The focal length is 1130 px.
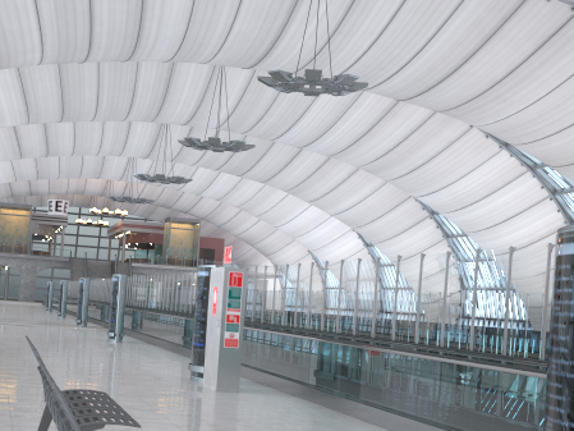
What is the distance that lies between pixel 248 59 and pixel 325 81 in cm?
1021

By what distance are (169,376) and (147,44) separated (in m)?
30.4

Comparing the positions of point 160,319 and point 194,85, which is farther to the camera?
point 194,85

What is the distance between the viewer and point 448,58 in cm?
4779

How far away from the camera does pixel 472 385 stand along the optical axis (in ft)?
35.5

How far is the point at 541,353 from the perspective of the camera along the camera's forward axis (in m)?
12.7

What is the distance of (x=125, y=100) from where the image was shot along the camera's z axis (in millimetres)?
63794

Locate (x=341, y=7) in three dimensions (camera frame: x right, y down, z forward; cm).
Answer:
(213, -812, 4510)

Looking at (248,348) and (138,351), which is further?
(138,351)

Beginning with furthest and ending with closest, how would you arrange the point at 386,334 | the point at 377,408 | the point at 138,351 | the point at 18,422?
the point at 138,351 → the point at 386,334 → the point at 377,408 → the point at 18,422

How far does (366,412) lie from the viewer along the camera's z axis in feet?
44.0

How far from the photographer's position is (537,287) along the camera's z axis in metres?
13.0

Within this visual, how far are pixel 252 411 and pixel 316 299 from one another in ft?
26.7

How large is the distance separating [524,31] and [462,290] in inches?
1290

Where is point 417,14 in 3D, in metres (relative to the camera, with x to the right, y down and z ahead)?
(5.11, -7.87, 45.45)

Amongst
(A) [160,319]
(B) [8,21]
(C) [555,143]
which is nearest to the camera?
(A) [160,319]

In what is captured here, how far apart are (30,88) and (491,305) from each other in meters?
50.2

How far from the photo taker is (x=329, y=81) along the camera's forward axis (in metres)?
40.6

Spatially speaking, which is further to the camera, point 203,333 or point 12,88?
point 12,88

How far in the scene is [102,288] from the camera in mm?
63771

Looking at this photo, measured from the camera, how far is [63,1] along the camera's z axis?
4302 centimetres

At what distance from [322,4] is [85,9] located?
9.20m

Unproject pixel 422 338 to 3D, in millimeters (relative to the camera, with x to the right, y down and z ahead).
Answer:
(1942, 1765, 16259)
